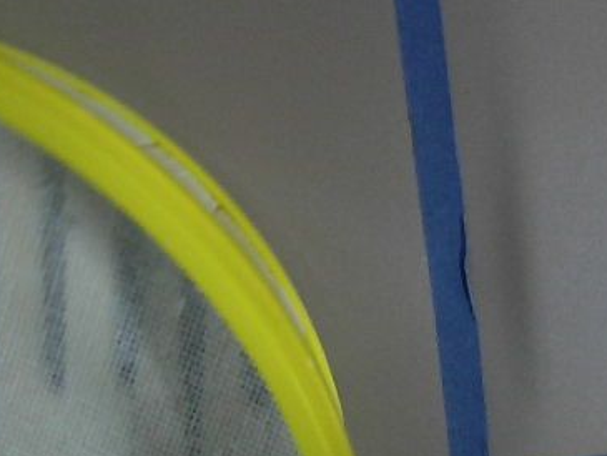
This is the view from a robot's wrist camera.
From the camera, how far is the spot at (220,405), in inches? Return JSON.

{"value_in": 6.5}

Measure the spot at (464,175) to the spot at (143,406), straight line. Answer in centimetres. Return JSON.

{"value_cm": 9.0}

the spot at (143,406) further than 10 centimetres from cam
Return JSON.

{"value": true}

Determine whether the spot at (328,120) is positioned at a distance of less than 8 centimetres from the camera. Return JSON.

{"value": false}

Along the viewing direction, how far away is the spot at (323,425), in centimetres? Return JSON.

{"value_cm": 12.8}

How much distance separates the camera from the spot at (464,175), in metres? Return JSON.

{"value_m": 0.178}

